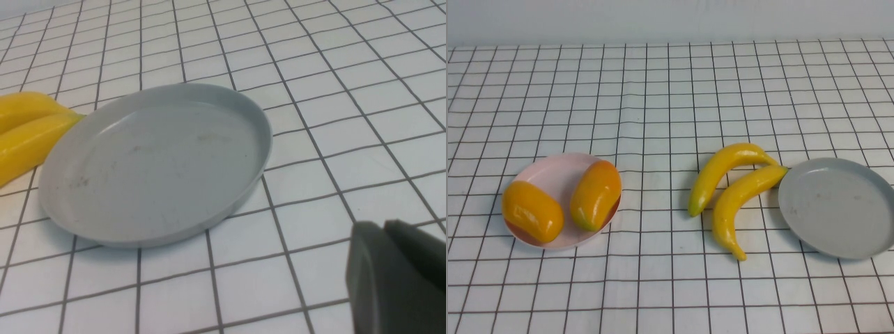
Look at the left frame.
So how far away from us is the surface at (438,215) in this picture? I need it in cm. It's about 27.4 centimeters away.
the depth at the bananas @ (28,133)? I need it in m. The camera is 0.375 meters from the bananas @ (28,133).
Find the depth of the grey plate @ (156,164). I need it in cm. The grey plate @ (156,164) sits about 35.8 centimeters away.
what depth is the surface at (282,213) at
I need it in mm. Around 298 millimeters.
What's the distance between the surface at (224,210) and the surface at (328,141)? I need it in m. I'd say 0.115 meters.
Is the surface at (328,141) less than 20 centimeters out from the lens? no
